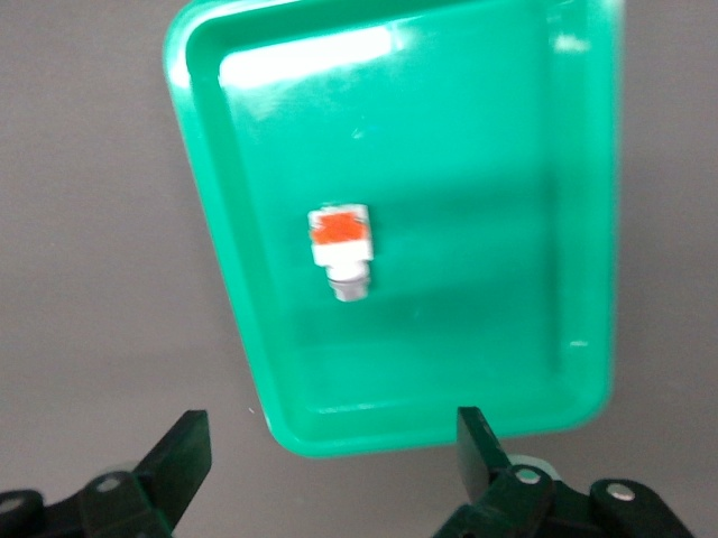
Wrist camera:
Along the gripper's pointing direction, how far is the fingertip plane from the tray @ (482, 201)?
5.9 inches
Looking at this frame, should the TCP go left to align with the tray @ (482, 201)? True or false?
False
